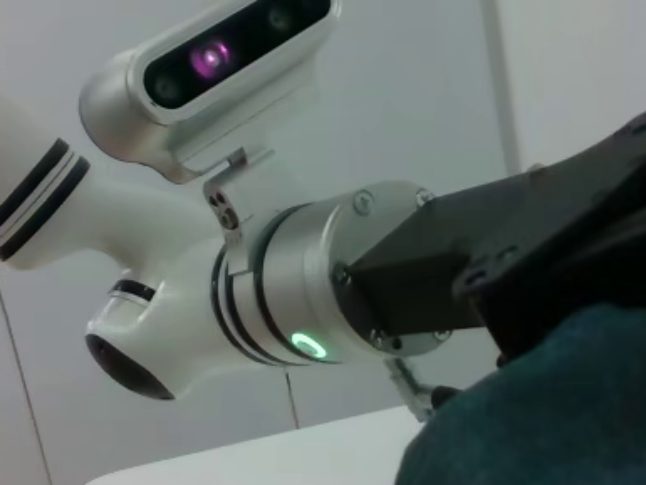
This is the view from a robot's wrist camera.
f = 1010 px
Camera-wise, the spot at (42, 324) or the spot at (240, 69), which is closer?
the spot at (240, 69)

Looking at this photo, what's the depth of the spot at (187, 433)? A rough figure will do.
5 ft

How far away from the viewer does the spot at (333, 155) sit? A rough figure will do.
4 ft

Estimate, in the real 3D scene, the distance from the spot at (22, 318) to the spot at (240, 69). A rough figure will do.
4 ft

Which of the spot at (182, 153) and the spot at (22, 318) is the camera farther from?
the spot at (22, 318)

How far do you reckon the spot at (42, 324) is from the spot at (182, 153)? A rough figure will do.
4 ft

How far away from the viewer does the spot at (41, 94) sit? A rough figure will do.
4 ft

